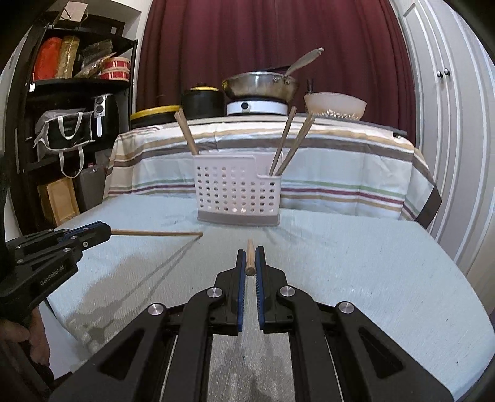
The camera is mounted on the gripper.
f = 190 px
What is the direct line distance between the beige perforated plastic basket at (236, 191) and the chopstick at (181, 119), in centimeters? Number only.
19.0
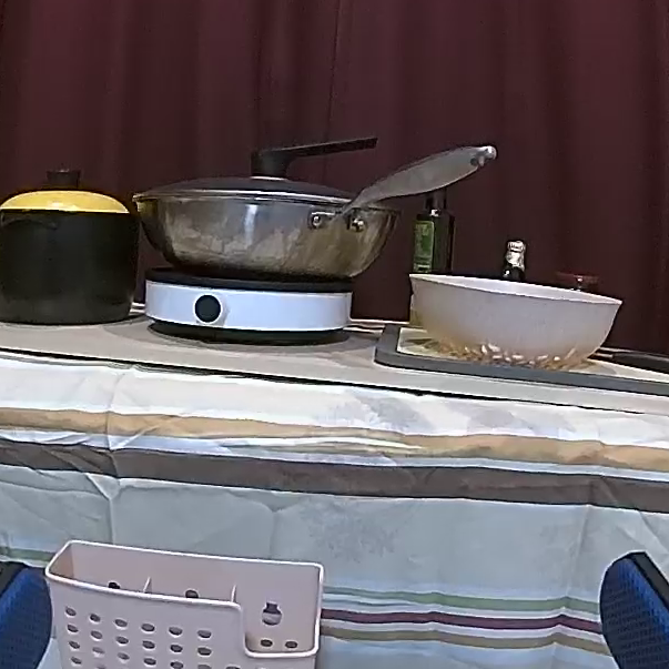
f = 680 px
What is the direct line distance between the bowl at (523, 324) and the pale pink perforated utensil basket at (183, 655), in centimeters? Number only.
42.8
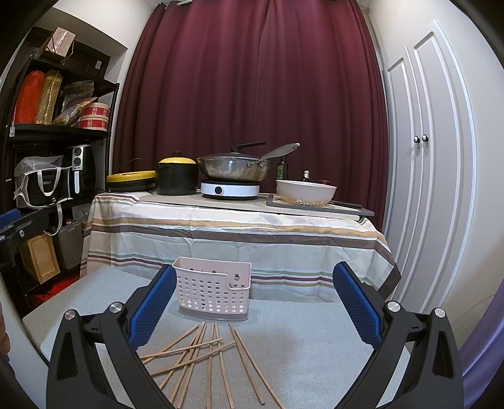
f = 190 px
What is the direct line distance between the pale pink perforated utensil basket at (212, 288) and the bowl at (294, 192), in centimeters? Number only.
41.1
